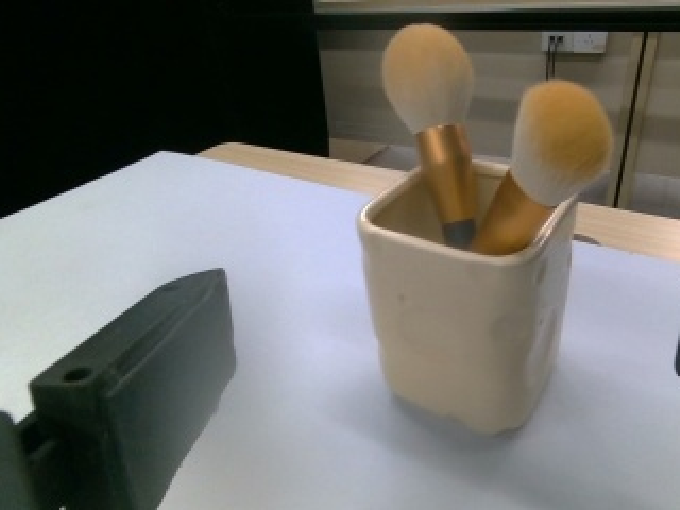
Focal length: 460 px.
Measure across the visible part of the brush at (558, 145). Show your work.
True size ≈ 5.9 cm
Edge pixels: (525, 245), (579, 86)
Apparent size = √((579 − 525)² + (245 − 86)²) = 168 px
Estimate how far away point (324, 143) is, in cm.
146.0
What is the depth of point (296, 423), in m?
0.244
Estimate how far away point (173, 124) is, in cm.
129.5
